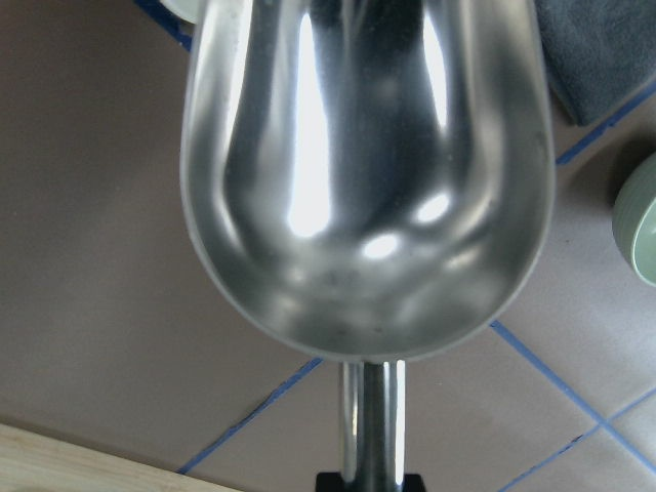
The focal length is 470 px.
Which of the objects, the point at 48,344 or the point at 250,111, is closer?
the point at 250,111

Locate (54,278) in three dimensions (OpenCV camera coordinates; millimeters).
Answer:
(-199, 25, 343)

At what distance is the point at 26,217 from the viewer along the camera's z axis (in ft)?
1.034

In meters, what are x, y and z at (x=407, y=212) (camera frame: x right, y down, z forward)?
(0.021, -0.009, 0.130)

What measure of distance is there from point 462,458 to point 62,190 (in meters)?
0.538

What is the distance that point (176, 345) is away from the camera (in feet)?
1.319

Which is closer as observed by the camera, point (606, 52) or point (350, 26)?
point (350, 26)

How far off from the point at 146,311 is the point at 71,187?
114 mm

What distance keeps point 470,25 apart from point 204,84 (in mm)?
78

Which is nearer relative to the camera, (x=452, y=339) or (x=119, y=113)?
(x=452, y=339)

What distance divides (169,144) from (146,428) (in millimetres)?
287

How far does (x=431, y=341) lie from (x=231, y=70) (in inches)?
3.72

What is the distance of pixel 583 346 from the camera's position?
1.698 ft

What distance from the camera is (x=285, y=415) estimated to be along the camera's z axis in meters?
0.479

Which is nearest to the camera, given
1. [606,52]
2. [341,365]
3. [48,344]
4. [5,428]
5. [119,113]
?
[341,365]

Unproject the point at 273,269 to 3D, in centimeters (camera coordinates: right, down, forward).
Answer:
(-1.6, 0.7, 13.1)

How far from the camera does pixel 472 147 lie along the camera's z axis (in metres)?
0.134

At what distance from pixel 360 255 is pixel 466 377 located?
1.394 feet

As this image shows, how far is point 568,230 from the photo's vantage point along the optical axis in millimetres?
418

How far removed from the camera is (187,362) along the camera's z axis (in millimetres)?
415

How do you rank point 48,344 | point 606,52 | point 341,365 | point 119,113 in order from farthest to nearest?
point 48,344, point 606,52, point 119,113, point 341,365

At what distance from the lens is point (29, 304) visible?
13.82 inches

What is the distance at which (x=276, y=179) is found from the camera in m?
0.130
